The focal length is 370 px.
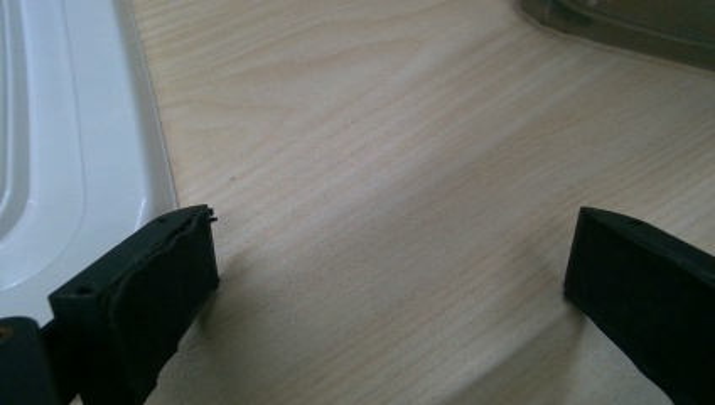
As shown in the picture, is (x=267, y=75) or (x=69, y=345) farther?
(x=267, y=75)

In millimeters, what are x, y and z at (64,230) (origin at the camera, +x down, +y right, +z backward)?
(8, -86, -106)

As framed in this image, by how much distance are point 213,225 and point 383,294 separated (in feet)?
0.173

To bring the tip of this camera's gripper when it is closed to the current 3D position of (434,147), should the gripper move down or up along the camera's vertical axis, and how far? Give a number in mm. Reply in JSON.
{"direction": "up", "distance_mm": 25}

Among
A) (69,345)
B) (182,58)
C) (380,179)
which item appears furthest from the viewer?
(182,58)

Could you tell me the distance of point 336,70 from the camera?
13.2cm

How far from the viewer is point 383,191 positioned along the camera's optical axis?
0.111 metres

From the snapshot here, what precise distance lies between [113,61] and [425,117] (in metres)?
0.116

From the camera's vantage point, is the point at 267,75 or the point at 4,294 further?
the point at 267,75

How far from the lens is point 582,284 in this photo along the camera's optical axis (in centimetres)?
8.1

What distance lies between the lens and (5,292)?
9.9 centimetres

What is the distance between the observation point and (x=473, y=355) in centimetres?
9.1

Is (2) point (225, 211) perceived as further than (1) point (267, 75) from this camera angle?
No

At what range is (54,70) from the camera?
0.132 metres

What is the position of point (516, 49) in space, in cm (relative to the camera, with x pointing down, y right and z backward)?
(-5.7, 5.9, -13.6)

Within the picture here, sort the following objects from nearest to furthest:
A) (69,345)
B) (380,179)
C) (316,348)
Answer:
(69,345) < (316,348) < (380,179)

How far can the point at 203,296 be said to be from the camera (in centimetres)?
8.1

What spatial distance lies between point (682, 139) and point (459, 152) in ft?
0.242

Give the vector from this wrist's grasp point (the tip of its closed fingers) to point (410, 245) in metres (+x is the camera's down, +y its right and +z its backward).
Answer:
(0.005, 0.005, 0.010)

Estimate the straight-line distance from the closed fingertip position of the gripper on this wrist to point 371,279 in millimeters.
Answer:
20

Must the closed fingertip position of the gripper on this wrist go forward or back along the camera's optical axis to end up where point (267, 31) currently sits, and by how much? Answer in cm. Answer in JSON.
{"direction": "forward", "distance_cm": 2.8}

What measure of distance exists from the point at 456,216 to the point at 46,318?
10.8cm

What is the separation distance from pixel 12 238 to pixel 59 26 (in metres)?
0.088

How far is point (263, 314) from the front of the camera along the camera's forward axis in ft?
0.315

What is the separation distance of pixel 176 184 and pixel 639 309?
121 mm

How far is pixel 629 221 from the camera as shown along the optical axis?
0.245ft

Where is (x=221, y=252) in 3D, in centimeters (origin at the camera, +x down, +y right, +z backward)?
(1.4, -3.9, -10.4)
